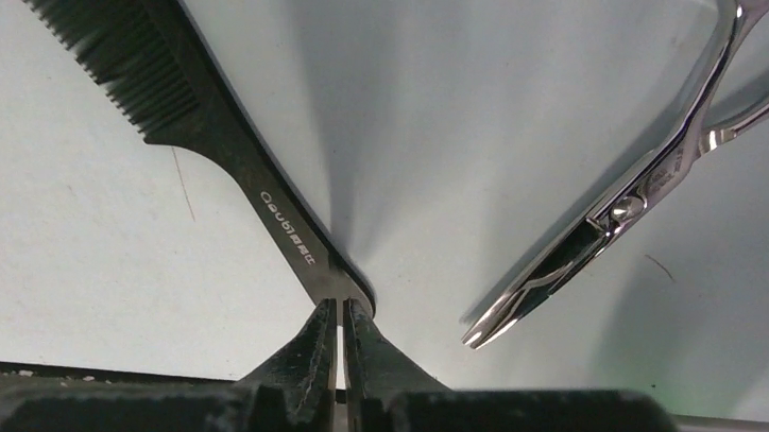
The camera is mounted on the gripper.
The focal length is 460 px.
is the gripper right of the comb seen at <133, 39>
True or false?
true
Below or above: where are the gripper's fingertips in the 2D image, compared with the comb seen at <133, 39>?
below
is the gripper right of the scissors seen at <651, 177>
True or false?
false
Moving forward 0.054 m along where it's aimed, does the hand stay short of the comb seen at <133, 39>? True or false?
false
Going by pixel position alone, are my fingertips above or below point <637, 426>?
above
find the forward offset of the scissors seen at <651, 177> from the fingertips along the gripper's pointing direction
0.3 in
